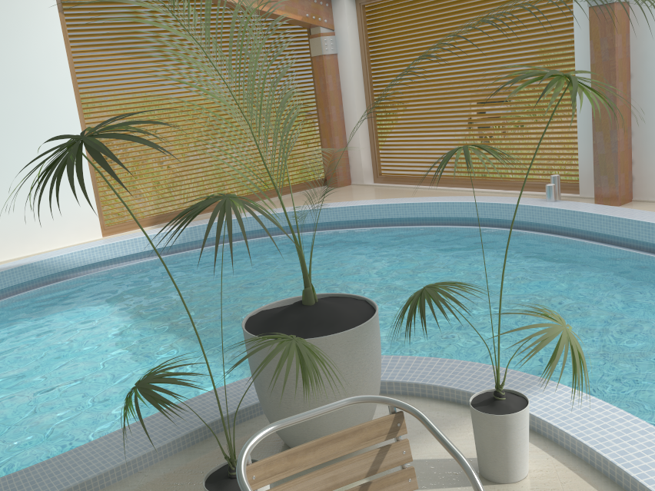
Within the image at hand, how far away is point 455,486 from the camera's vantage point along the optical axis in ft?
9.48

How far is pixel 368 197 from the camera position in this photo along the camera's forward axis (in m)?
10.2

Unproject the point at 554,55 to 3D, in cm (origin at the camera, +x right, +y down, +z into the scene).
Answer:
(290, -242, 870)

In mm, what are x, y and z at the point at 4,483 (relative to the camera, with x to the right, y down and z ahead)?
(-1506, 1113, 3180)

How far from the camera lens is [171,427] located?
3.54m

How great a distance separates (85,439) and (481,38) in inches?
299

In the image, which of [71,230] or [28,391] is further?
[71,230]

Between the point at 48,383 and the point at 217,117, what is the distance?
12.1 m

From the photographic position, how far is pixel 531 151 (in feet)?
50.5

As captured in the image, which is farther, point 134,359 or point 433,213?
point 433,213

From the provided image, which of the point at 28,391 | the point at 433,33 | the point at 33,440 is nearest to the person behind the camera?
the point at 33,440

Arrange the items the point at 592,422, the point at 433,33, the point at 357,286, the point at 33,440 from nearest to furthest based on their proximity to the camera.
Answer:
1. the point at 592,422
2. the point at 33,440
3. the point at 357,286
4. the point at 433,33

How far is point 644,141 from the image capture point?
759 centimetres

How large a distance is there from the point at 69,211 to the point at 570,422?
764 centimetres

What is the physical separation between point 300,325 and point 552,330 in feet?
3.69

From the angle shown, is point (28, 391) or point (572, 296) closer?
point (28, 391)

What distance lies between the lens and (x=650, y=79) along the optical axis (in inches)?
291

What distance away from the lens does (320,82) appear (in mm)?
11275

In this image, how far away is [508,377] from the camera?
3.65 meters

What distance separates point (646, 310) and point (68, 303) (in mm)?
5699

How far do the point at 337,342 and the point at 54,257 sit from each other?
20.6ft

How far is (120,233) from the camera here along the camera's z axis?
9580 mm

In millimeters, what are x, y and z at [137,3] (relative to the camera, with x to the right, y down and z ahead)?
(-651, -828, 2325)
